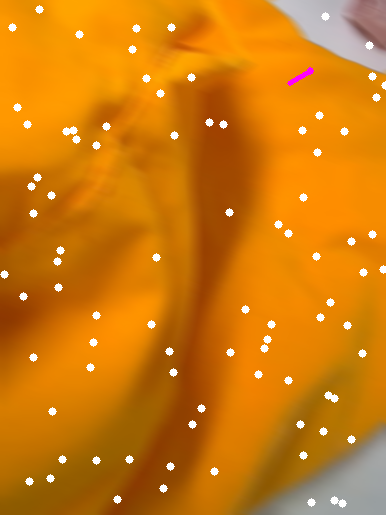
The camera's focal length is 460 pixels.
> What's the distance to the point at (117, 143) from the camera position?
9.8 cm
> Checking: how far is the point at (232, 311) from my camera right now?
20.9 cm
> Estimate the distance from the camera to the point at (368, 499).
27.0 cm
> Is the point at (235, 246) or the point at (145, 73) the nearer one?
the point at (145, 73)
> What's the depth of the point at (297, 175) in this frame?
24.8 cm
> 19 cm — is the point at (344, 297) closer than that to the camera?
no
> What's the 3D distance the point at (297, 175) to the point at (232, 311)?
8.4 cm
